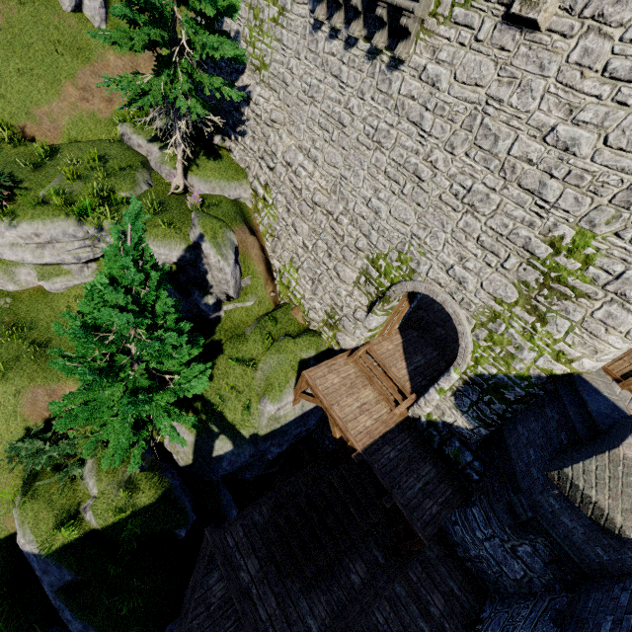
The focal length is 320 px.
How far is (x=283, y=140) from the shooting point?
12.4 m

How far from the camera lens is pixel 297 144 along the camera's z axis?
12.2m

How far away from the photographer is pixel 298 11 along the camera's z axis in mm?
10406

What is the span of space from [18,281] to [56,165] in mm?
4898

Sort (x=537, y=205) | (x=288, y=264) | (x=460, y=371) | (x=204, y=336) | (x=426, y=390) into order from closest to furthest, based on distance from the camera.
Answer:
1. (x=537, y=205)
2. (x=460, y=371)
3. (x=426, y=390)
4. (x=204, y=336)
5. (x=288, y=264)

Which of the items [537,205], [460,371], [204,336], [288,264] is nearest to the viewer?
[537,205]

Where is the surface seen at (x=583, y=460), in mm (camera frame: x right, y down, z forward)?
(4943, 2677, 5848)

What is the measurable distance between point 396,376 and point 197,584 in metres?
8.40

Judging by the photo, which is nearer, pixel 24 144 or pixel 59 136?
pixel 24 144

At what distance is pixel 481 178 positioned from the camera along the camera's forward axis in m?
7.51

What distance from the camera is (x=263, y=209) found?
45.4 feet

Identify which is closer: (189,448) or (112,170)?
(189,448)

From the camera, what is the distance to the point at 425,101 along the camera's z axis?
8031mm

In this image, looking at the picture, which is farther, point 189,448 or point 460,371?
point 189,448

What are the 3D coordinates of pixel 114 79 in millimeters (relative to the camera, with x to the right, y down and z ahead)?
(-6341, -7426, 9922)

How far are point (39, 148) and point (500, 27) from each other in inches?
646

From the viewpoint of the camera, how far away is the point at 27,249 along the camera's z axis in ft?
35.0

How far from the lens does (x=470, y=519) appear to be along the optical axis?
982 cm

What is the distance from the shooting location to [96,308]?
6.60 meters

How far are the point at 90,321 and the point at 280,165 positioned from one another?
8798mm

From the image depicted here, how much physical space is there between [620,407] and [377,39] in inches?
417

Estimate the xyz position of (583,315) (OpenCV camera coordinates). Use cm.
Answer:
(567, -1, 671)

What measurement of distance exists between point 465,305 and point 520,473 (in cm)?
441
